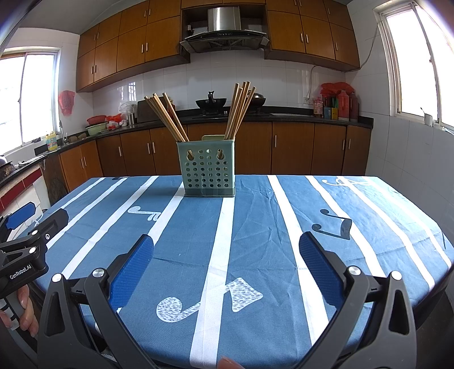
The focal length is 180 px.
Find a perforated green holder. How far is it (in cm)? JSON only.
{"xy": [207, 162], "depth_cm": 38.7}
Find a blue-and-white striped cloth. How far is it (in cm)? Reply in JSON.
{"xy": [227, 285], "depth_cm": 20.1}
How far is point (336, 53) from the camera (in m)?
1.180
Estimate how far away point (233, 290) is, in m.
0.193
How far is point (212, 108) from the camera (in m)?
1.550
